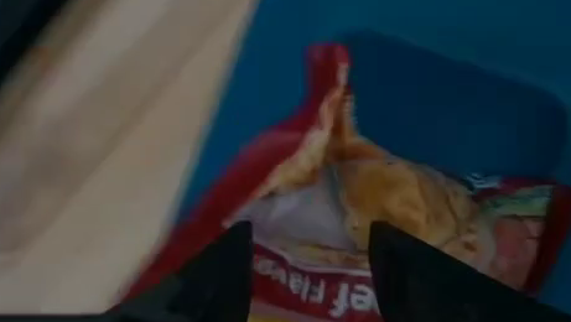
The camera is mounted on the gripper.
Input: Tell me the distance between the camera and the point at <124, 42>. Report lengths in centimetres.
Output: About 18.9cm from the camera.
Input: Tell me the distance from the viewpoint to the point at <63, 203>. Report lengths in centimetres.
Output: That's 19.3cm.
Input: How far from the camera would you say the point at <195, 72> is (centimetres)?
Output: The camera is 18.3cm from the point at <195, 72>.
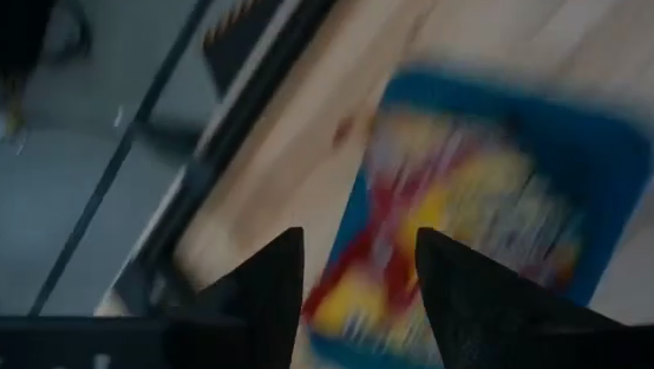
Input: Tell me the distance between the camera and the point at <325, 163>. Report lengths in centimetres.
Output: About 29.5cm from the camera.
Input: Tell me the distance from the viewpoint to the point at <508, 20>. Report lengths in centimetres.
Output: That's 23.7cm.
Input: How far from the camera would you say the point at <367, 12> is (centimetres)?
Output: The camera is 27.8cm from the point at <367, 12>.
